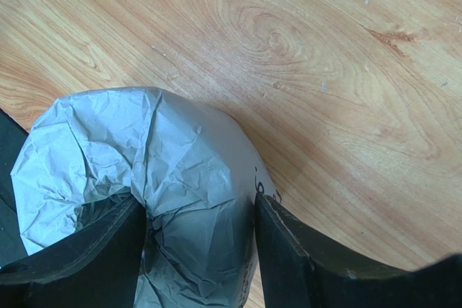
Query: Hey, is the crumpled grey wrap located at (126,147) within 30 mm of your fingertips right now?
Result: No.
